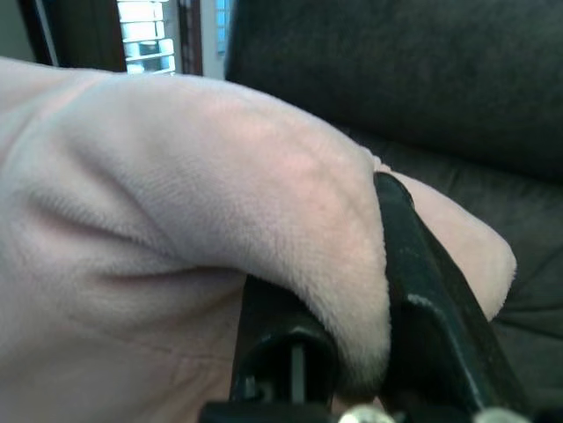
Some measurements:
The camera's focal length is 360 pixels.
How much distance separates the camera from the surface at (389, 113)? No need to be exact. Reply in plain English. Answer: The surface at (389, 113) appears at a camera distance of 46 centimetres.
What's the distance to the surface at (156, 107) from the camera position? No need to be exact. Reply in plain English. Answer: The range from the camera to the surface at (156, 107) is 7 centimetres.
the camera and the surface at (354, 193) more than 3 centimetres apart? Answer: Yes
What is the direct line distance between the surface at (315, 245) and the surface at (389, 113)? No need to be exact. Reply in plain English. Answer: The surface at (315, 245) and the surface at (389, 113) are 44 centimetres apart.
